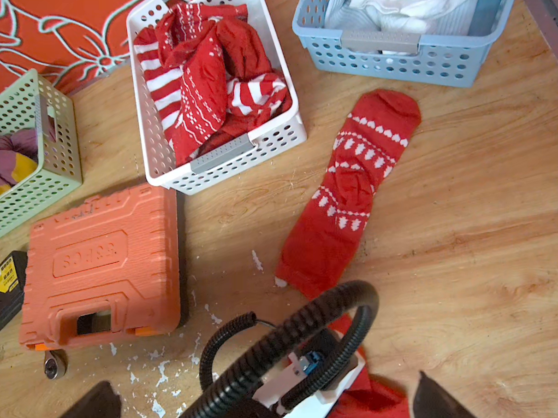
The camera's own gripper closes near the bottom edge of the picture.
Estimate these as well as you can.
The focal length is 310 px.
> How far apart sideways are the gripper tips and the blue basket near (443, 59), and in what direction in centimeters? No need to be exact. Return JSON. Count right as positive.
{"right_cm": 18}
> What is the lateral distance, with direction, from the gripper tips to the red sock near (320, 245) in centimeters? No need to be exact. Return JSON. Use signs: + is right.
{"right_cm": 6}
> how much further does the gripper need to advance to be level with the red sock near (320, 245)
Give it in centimeters. No need to be exact. Return JSON.
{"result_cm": 26}
> With 12 cm more along my pointing direction, would I still be short of the blue basket near (443, 59)? Return JSON.
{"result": true}
